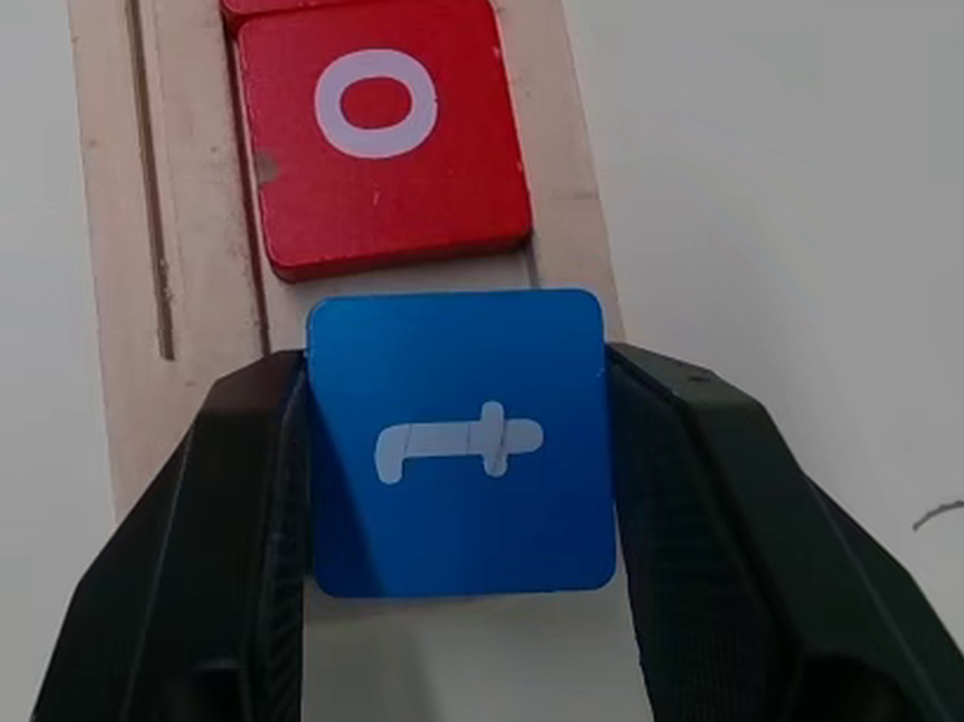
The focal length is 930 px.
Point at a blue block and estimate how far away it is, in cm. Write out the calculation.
Pixel: (462, 431)
Edges: (454, 293), (466, 594)
Span in the image = √((466 − 454)² + (594 − 293)²) = 301 px
Physical span ≈ 3.0 cm
Distance from the camera = focal length × physical span / span in the image = 930 × 3.0 / 301 = 9.3 cm
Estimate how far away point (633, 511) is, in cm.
8.7
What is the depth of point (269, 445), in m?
0.07
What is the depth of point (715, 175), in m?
0.12
